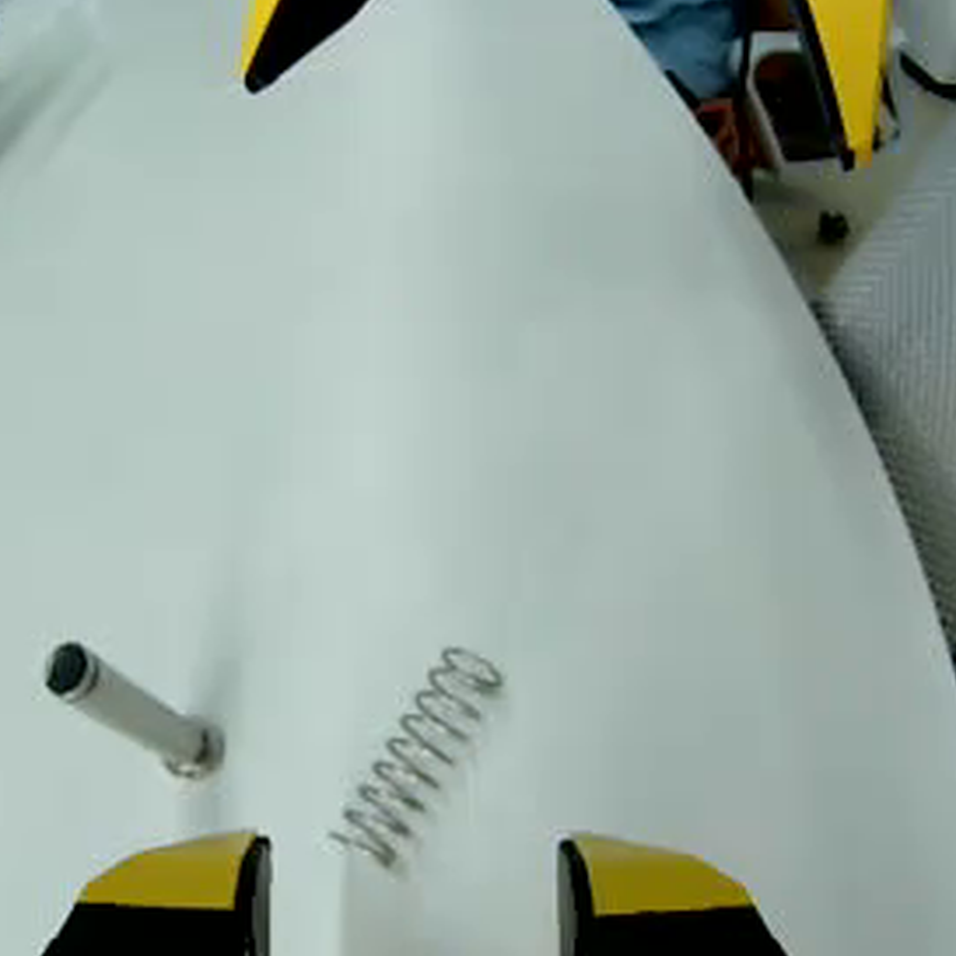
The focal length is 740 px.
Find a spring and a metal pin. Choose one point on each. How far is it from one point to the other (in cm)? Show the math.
Spring: pixel (432, 737), depth ≈ 16.8 cm
Metal pin: pixel (183, 740), depth ≈ 16.3 cm
Difference in the image plane ≈ 5.8 cm
Depth difference = 16.8 − 16.3 = 0.5 cm
Total distance = √(difference in the image plane² + depth difference²) = √(5.8² + 0.5²) = 5.8 cm
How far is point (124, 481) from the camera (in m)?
0.228
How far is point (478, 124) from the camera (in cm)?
31.1
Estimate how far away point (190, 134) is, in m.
0.363
